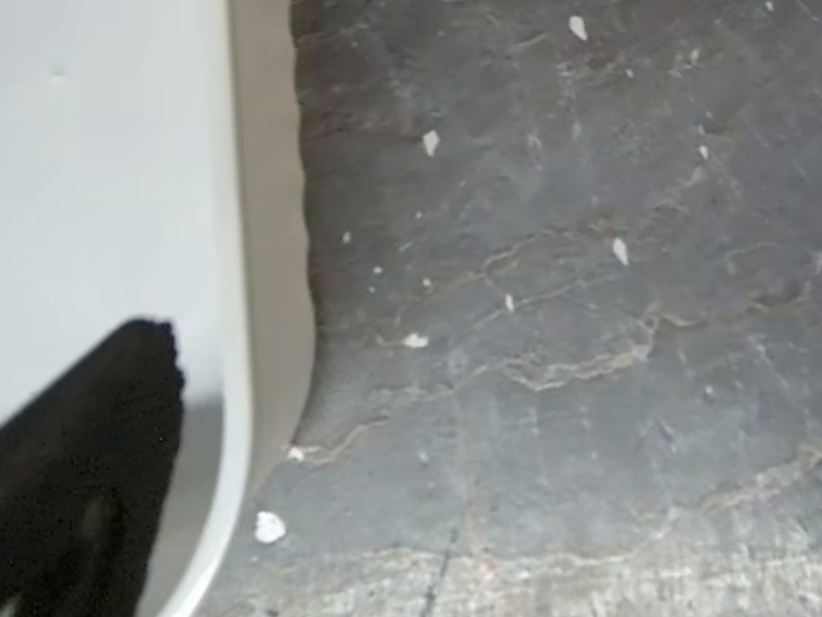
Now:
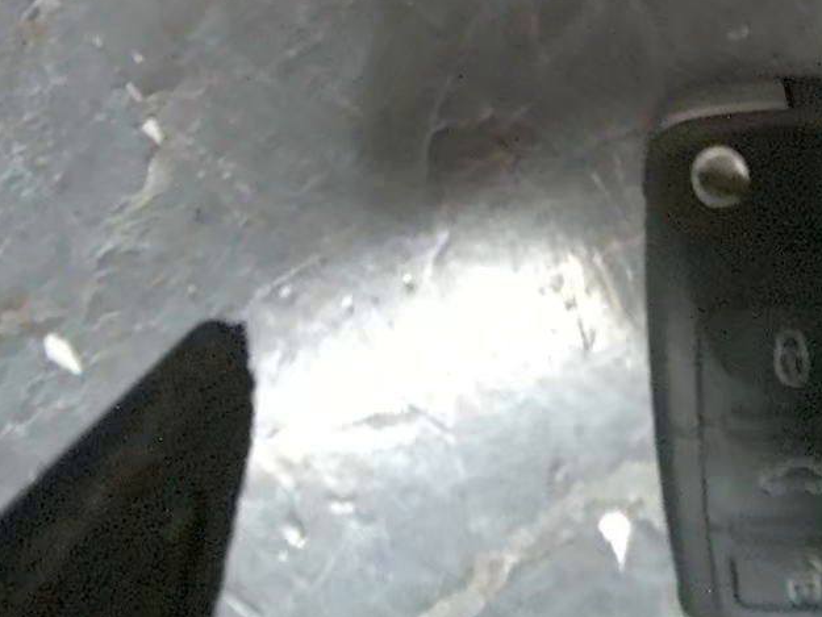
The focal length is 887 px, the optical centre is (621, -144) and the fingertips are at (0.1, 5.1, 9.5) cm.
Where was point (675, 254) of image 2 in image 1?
out of view
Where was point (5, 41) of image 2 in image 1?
[649, 84]
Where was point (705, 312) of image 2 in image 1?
out of view
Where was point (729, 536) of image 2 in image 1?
out of view
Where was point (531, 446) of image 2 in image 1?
out of view
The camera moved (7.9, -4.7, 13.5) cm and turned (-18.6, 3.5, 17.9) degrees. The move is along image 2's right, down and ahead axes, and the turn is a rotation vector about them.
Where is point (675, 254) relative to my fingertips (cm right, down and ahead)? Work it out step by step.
In image 1: out of view, so can't triangulate
Depth ≈ 10.0 cm
Right of the camera ≈ 0.6 cm
Down from the camera ≈ 4.2 cm
Offset = (right, down, depth) − fingertips = (0.6, 4.2, 10.0) − (0.1, 5.1, 9.5) = (0.5, -0.9, 0.5) cm
Would the fingertips close on that exact spot? maybe
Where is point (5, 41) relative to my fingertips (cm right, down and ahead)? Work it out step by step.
In image 1: (649, 84)
Lens distortion: small
With the camera's turn undone = (649, 84) rotated by (18.6, -3.5, -17.9) degrees = (618, -215)
Shift in x = 618 − 5 = 613 px
Pixels from centre = 618 − 621 = -3 px
Depth = (focal length × move right − pixels from centre × move ahead) / shift = (887 × 7.9 − (-3) × 13.5) / 613 = (7007.3 − (-40.5)) / 613 = 7047.8 / 613 = 11.5 cm
Right of the camera ≈ -8.0 cm
Down from the camera ≈ 2.2 cm
Offset = (right, down, depth) − fingertips = (-8.0, 2.2, 11.5) − (0.1, 5.1, 9.5) = (-8.1, -2.9, 2.0) cm
Would the fingertips close on that exact spot? no
